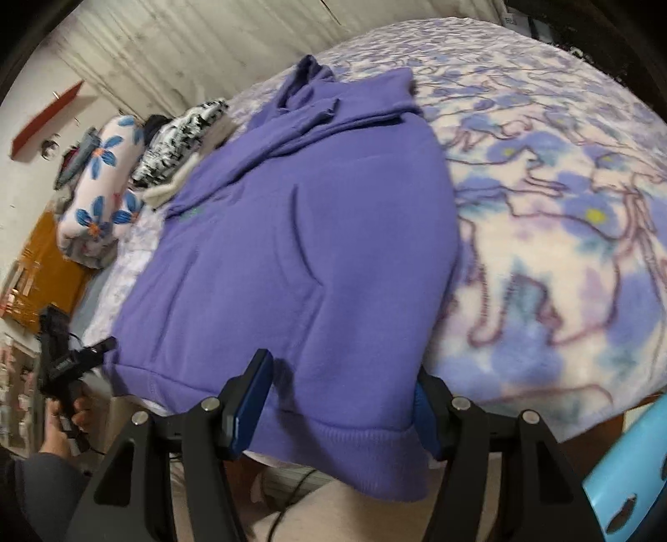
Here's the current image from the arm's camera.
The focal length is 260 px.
Query: Guess how far the spot at pixel x=165, y=303 is from the lens. (Unit: metres)
Result: 0.215
Query: How far does the spot at pixel x=169, y=257 lie from the point of view of this shot? (Unit: metres)
Result: 0.312
Query: depth of the spot at pixel x=200, y=263
(Unit: metres)
Result: 0.216
